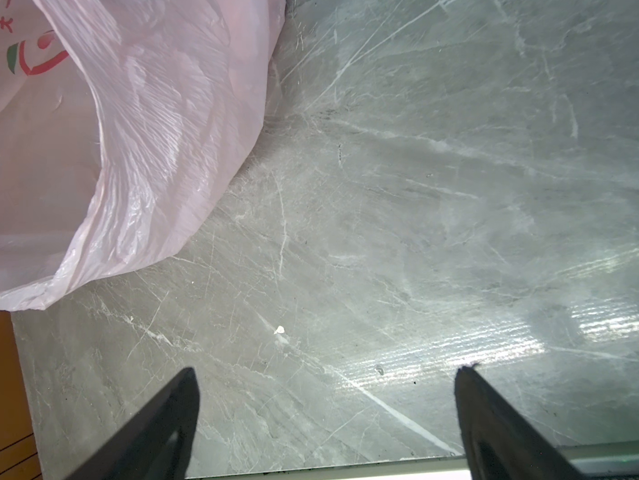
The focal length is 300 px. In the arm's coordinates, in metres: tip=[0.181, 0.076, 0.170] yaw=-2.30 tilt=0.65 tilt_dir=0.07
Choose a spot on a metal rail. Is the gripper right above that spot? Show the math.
Metal rail: at (371, 468)
Spot straight below the gripper: (422, 271)
Gap right in the image ≈ -0.040 m
Gap up in the image ≈ -0.163 m
Image right, in the arm's axes = (cos(yaw), sin(yaw)) = (cos(-2.30), sin(-2.30)) = (-0.666, -0.746)
Image up, in the arm's axes = (-sin(yaw), cos(yaw)) = (0.746, -0.666)
Move = gap right × image right + gap up × image up = -0.040 × (-0.666, -0.746) + (-0.163) × (0.746, -0.666) = (-0.095, 0.138) m
Goal = tip + move = (0.181, 0.076) + (-0.095, 0.138) = (0.086, 0.214) m
Distance to move = √((-0.095)² + 0.138²) = 0.168 m
Lined up (within 0.02 m)? 0.168 ≥ 0.02, so no
